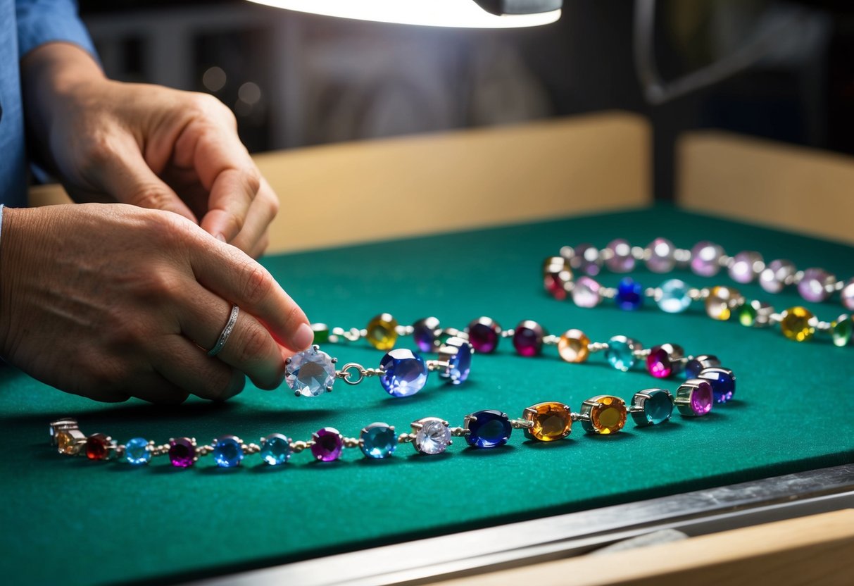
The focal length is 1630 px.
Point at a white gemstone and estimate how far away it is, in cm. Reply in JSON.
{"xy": [310, 372], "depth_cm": 68.7}
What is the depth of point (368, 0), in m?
0.686
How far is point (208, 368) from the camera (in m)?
0.675
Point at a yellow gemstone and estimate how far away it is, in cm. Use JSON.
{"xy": [548, 421], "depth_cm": 66.4}
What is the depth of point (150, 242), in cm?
65.7
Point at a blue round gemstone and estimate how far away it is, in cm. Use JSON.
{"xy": [402, 372], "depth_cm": 70.4}
